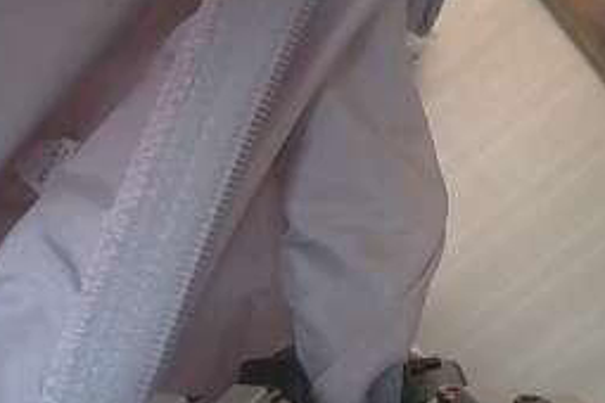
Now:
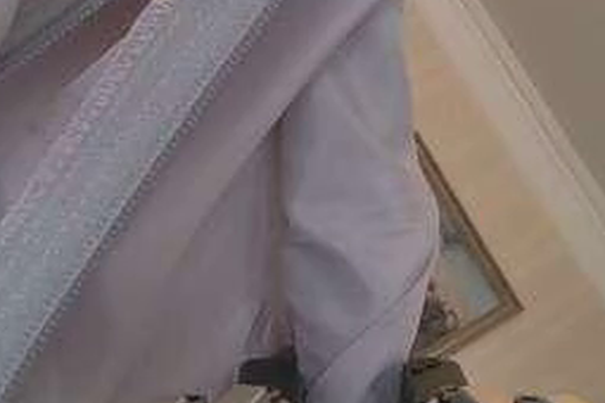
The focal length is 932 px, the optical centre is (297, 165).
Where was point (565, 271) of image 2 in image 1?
out of view
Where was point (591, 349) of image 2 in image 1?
out of view
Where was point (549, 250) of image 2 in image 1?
out of view
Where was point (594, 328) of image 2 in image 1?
out of view
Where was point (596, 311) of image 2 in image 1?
out of view
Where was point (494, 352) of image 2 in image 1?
out of view
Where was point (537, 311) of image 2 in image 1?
out of view
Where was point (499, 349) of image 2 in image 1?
out of view
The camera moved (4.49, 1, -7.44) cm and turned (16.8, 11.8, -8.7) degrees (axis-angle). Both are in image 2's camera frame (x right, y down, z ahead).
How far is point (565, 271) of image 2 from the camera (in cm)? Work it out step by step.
Match in image 1: out of view, so can't triangulate
Estimated depth: about 367.8 cm
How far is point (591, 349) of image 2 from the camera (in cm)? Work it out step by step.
Match in image 1: out of view, so can't triangulate
Estimated depth: about 363.9 cm
